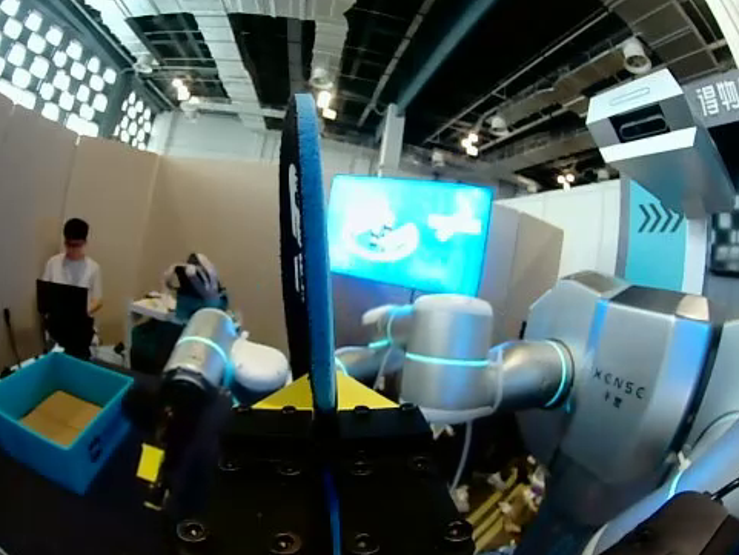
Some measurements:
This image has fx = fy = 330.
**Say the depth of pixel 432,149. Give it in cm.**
701.1 centimeters

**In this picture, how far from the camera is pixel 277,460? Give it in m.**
0.072 meters

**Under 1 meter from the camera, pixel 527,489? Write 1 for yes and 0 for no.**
0

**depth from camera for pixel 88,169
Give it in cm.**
169.6 centimeters

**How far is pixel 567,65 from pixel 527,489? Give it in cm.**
543.5 centimeters

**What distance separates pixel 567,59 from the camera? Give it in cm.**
350.1 centimeters

